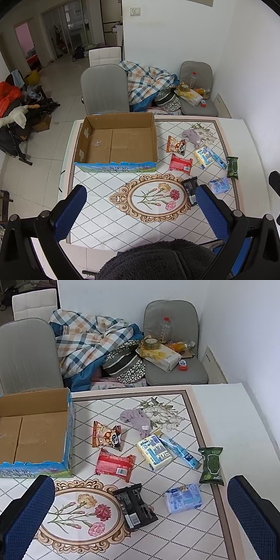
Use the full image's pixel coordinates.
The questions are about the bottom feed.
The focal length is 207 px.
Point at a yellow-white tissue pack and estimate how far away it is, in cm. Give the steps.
Pixel: (154, 452)
Edges: (145, 438), (165, 465)
Size in the image = sqrt((165 - 145)^2 + (465 - 438)^2) = 34 px
Physical size ≈ 9.7 cm
Depth = focal length * physical size / size in the image = 207 * 9.7 / 34 = 59.1 cm
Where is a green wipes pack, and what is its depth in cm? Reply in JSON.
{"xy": [211, 465], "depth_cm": 54.8}
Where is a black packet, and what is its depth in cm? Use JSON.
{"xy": [135, 507], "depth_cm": 49.9}
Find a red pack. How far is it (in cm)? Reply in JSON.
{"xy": [114, 465], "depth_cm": 55.1}
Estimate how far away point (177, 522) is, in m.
0.494
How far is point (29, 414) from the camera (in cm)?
64.7
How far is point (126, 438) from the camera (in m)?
0.635
